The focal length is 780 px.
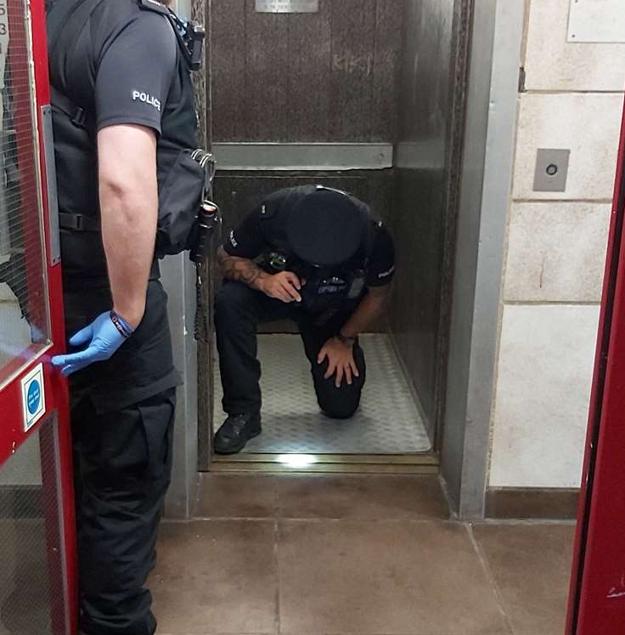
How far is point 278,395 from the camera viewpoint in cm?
337

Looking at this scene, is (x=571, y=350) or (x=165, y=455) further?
(x=571, y=350)

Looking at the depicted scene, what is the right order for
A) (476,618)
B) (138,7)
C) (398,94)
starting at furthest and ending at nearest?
(398,94) > (476,618) > (138,7)

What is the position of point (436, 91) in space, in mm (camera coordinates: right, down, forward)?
(456, -830, 2854)

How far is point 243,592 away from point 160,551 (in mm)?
312

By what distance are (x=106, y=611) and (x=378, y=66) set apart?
3046mm

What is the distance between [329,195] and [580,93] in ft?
3.73

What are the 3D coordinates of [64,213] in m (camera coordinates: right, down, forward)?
(-0.47, -0.19, 1.44)

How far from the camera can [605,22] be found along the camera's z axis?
6.73ft

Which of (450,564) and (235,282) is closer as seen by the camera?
(450,564)

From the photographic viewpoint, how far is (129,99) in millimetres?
1299

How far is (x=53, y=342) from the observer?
1.38 m

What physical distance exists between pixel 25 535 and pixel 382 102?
10.1 feet

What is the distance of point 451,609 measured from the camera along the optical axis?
6.91 ft

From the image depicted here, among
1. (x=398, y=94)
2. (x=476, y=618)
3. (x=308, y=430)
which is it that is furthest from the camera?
(x=398, y=94)

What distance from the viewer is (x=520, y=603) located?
2.14 metres

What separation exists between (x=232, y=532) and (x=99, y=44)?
1.55 meters

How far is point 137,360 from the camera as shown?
1519 mm

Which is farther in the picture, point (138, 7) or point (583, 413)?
point (583, 413)

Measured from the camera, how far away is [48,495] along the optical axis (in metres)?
1.44

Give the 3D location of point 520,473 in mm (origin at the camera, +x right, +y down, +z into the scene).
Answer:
(632, 472, 2447)

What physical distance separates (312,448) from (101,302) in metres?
1.51

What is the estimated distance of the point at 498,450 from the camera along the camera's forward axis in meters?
2.42
